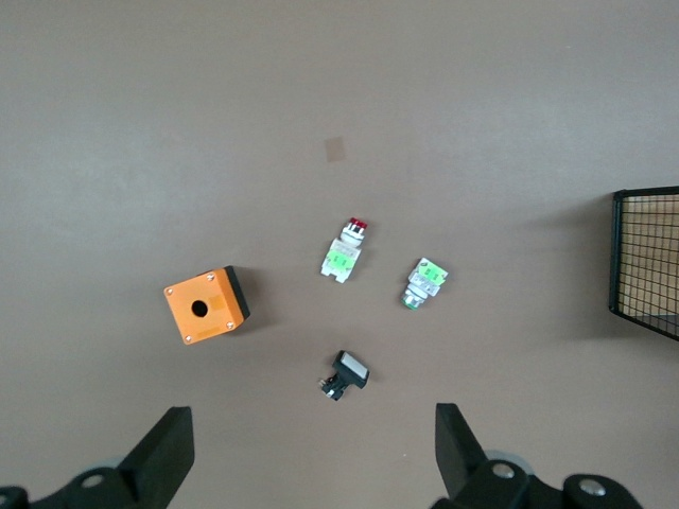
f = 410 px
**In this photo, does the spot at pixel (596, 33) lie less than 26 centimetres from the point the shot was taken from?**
no

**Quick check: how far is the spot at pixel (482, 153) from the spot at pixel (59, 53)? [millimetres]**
approx. 575 millimetres

